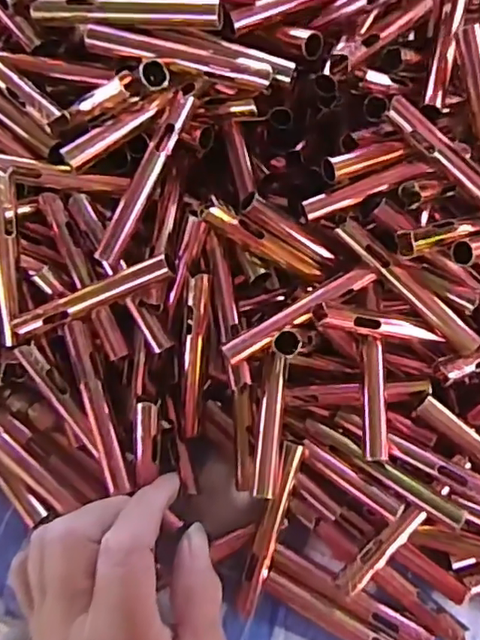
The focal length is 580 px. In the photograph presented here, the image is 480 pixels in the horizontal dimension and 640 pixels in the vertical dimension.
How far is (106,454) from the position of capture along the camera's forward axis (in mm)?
271

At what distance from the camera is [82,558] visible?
0.239m

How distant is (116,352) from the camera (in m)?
0.277

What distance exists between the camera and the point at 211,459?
307mm

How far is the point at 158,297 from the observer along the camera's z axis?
26.7cm

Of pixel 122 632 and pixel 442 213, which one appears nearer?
pixel 122 632

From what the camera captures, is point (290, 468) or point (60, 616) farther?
point (290, 468)

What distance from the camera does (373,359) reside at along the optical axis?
0.275 m

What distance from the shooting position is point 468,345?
0.266m

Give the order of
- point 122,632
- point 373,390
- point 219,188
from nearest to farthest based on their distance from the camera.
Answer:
point 122,632, point 373,390, point 219,188

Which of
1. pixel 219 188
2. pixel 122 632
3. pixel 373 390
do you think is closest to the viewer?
pixel 122 632

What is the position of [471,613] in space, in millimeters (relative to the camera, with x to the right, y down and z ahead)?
(111, 141, 277)

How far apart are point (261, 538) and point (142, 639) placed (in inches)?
2.70

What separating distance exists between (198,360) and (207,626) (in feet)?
0.385

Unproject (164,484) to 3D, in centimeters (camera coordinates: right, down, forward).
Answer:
(-3.4, 7.5, 26.8)

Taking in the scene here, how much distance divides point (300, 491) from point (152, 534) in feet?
0.250

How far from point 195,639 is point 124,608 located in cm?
4.2

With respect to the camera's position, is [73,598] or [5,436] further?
[5,436]

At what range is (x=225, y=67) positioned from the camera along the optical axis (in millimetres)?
253

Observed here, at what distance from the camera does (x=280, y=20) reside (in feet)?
0.912

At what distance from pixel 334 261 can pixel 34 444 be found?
0.556 ft

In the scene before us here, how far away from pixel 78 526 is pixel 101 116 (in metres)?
0.179

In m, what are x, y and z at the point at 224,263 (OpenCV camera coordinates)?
(-0.007, -0.027, 0.278)
